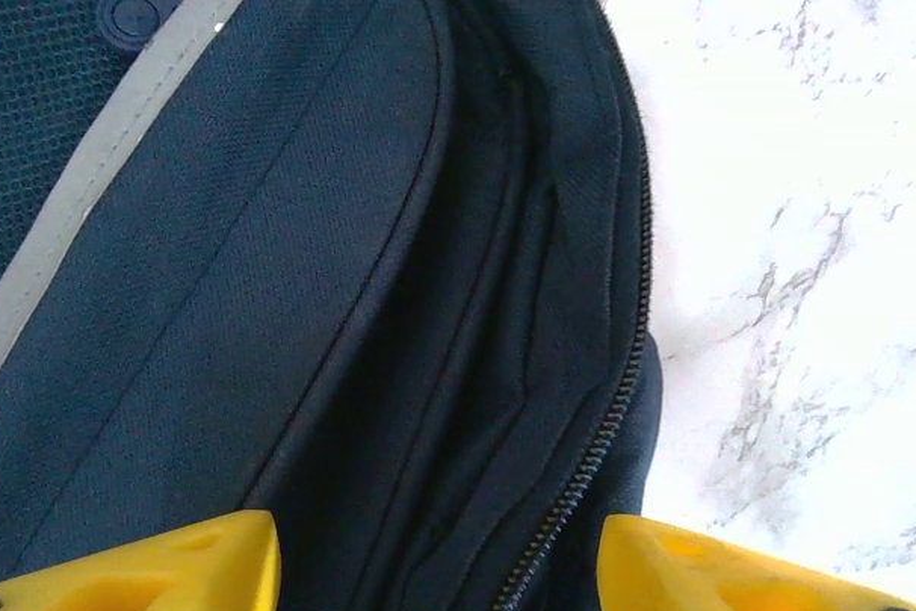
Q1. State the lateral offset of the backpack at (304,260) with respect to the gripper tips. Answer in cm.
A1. Roughly 2.5 centimeters left for the backpack.

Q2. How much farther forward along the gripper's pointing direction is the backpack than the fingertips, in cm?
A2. I'd say 3.3 centimeters.

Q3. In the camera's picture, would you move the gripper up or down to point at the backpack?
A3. Head up to aim at the backpack.

